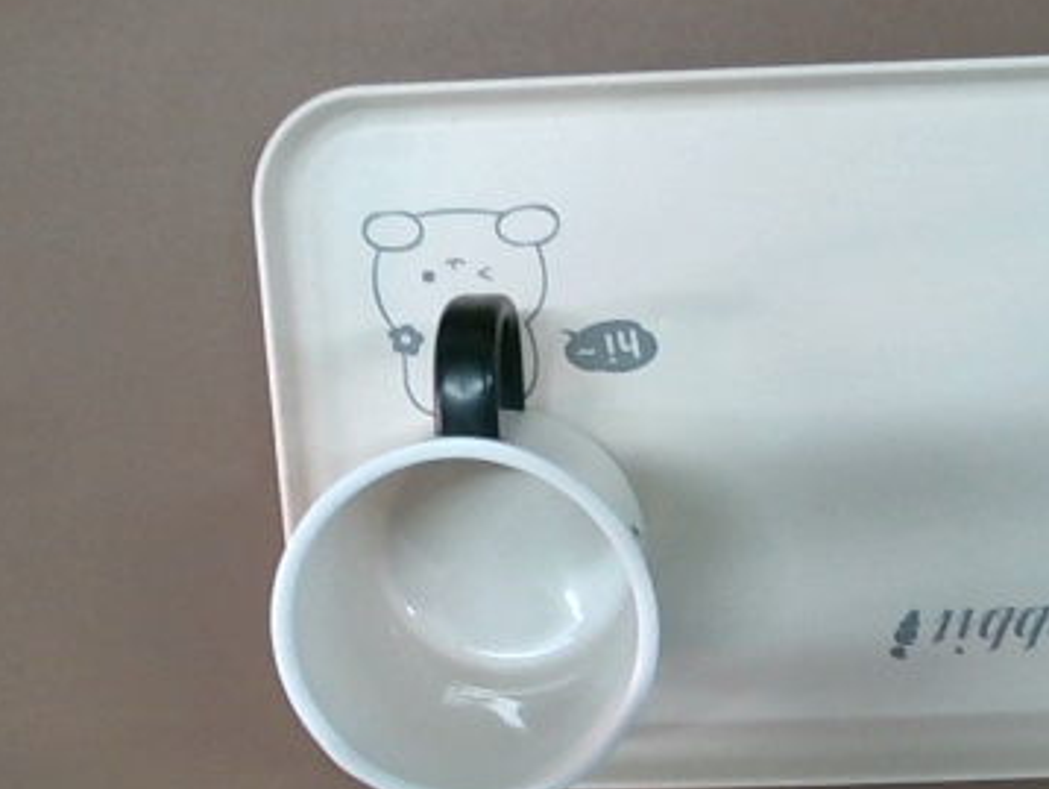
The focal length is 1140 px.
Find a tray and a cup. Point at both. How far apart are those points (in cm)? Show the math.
Tray: pixel (927, 341), depth ≈ 34.4 cm
Cup: pixel (464, 599), depth ≈ 36.2 cm
Difference across the image ≈ 16.3 cm
Depth difference = 36.2 − 34.4 = 1.8 cm
Straight-line distance = √(difference across the image² + depth difference²) = √(16.3² + 1.8²) = 16.4 cm
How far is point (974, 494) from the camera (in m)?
0.35
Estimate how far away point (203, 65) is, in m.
0.34
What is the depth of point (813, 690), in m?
0.36
